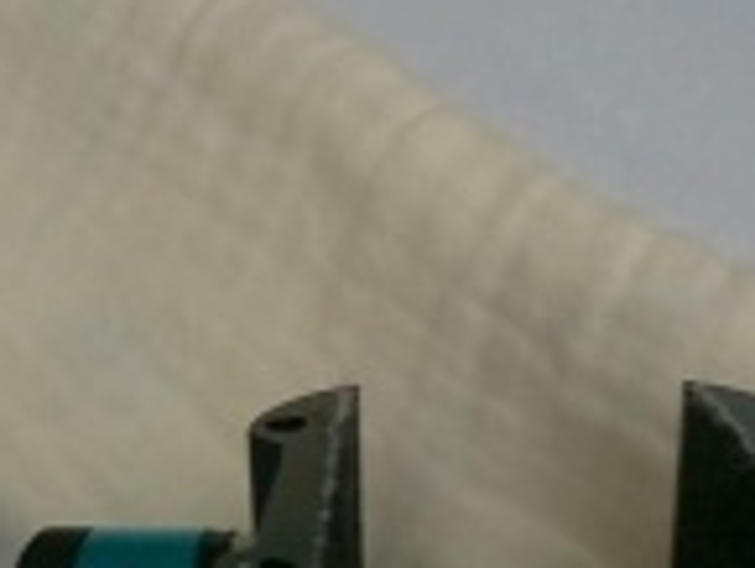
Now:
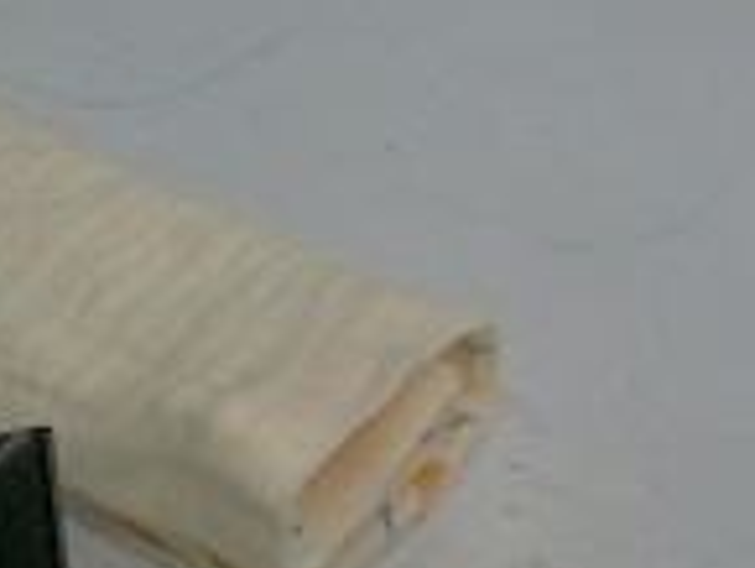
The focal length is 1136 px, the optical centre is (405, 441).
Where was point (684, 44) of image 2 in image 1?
out of view
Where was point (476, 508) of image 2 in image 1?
out of view
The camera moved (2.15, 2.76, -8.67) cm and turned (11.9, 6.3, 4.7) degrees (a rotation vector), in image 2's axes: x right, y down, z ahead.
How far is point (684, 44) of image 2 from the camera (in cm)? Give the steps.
In image 1: out of view, so can't triangulate
Estimated depth ≈ 33.5 cm
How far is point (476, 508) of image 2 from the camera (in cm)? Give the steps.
In image 1: out of view, so can't triangulate
Estimated depth ≈ 20.6 cm
